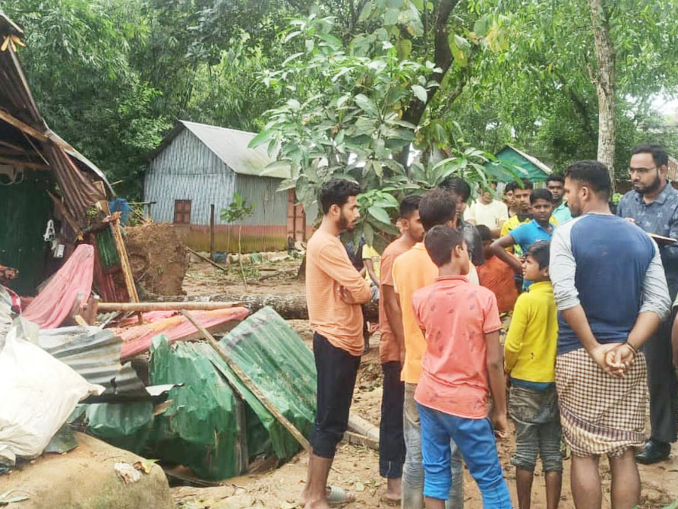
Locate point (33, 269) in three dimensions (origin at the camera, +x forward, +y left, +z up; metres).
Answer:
(9.29, 4.34, -0.21)

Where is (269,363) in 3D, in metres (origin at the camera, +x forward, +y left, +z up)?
(5.31, 0.56, -0.88)

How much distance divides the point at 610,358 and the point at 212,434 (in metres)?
2.69

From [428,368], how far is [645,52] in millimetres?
12457

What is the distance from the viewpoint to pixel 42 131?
8037mm

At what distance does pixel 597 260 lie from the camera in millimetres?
3006

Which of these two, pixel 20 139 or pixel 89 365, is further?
pixel 20 139

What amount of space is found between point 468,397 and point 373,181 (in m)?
2.07

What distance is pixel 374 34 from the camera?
16.9 feet

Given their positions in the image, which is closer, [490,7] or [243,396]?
[243,396]

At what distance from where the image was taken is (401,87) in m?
4.77

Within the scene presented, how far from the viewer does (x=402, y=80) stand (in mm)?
4938

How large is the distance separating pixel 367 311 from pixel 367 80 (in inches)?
99.0

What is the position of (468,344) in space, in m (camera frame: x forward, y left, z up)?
(2.92, -0.57, -0.40)

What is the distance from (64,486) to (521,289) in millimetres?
3548

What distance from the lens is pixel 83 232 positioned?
8567 millimetres

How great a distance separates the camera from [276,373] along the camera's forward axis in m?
5.28

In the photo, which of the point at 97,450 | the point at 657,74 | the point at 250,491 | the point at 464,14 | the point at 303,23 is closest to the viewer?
the point at 97,450

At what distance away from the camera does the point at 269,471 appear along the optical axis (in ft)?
15.6

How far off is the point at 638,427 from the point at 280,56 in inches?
419

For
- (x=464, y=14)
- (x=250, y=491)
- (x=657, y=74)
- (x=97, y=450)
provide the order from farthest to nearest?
(x=657, y=74) > (x=464, y=14) > (x=250, y=491) > (x=97, y=450)

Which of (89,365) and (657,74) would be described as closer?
(89,365)

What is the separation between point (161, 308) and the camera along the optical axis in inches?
217
